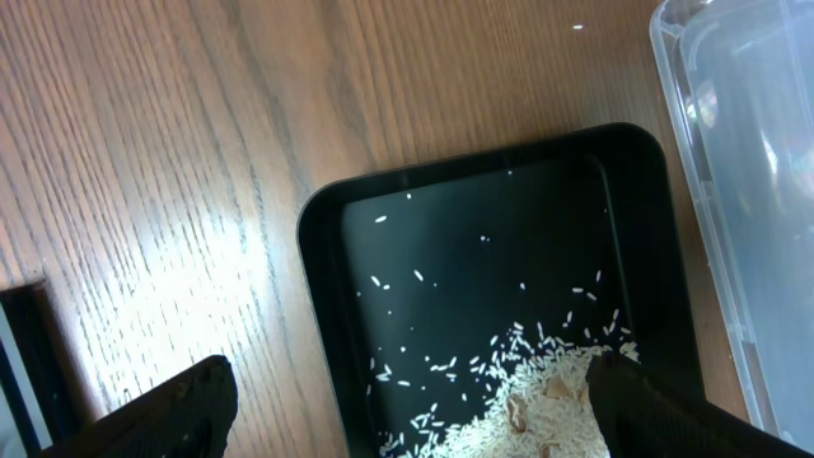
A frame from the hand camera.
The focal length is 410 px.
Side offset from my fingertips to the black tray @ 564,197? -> right by 91 mm
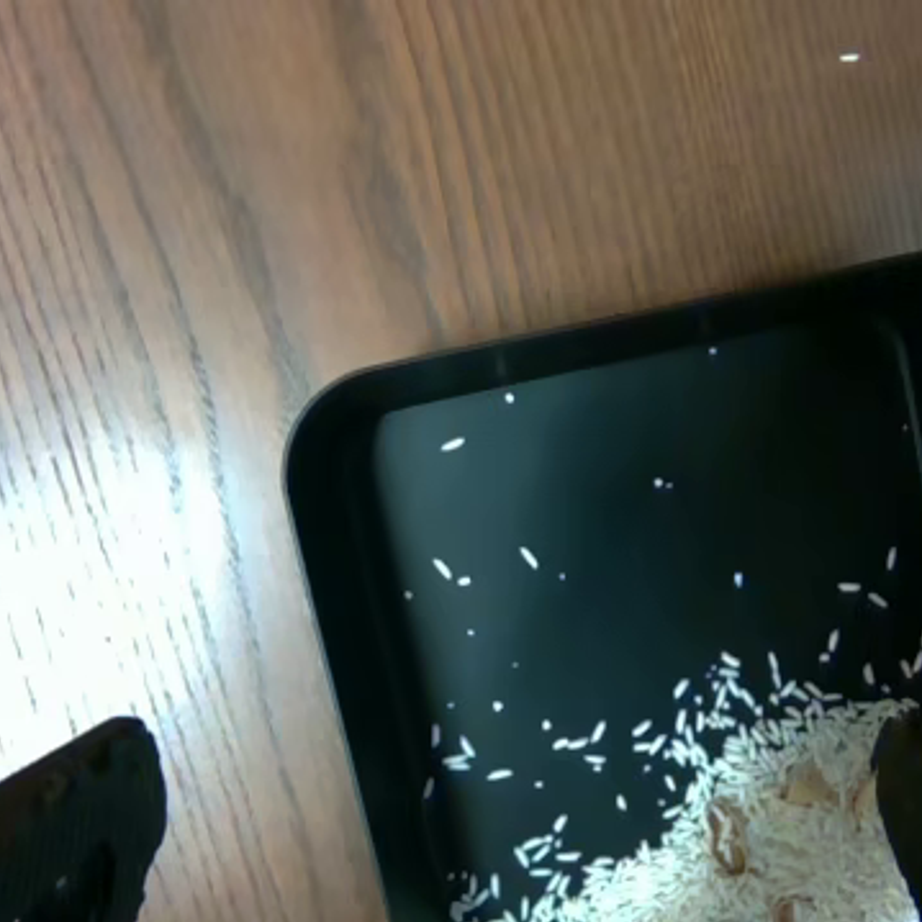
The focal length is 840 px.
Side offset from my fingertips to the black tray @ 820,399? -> right by 89 mm
